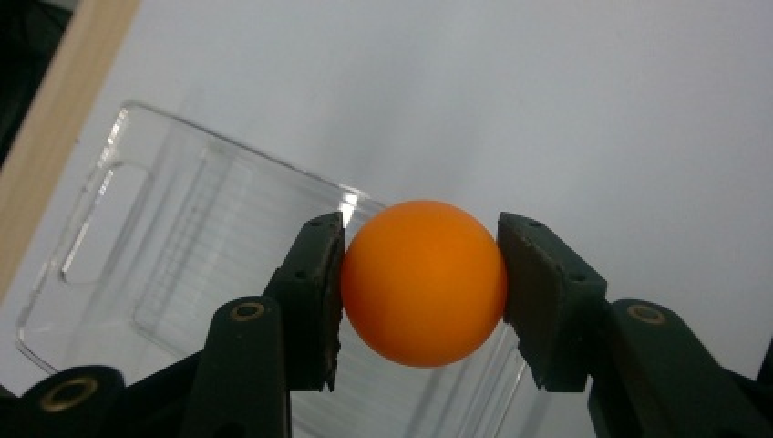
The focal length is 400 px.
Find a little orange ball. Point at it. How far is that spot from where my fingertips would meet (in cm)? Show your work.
Where the fingertips would meet: at (422, 241), depth ≈ 11.2 cm
Little orange ball: at (422, 269), depth ≈ 7.3 cm
Ahead = object depth − fingertip depth = 7.3 − 11.2 = -3.9 cm
Right of the fingertips ≈ -0.4 cm
Down from the fingertips ≈ 0.3 cm
Total distance = √(ahead² + right² + down²) = √((-3.9)² + (-0.4)² + 0.3²) = 3.9 cm
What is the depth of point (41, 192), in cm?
34.7
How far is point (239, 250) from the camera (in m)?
0.286
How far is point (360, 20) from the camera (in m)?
0.290
